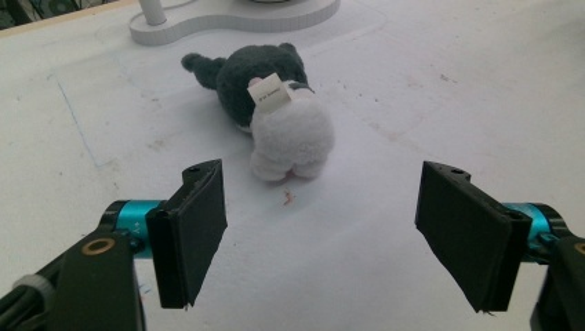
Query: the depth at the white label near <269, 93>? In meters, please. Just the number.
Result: 0.157
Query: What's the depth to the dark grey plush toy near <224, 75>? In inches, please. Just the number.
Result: 7.7
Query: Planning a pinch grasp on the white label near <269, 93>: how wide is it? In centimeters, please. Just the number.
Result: 1.7
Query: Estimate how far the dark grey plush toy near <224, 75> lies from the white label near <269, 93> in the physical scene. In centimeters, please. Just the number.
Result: 5.5
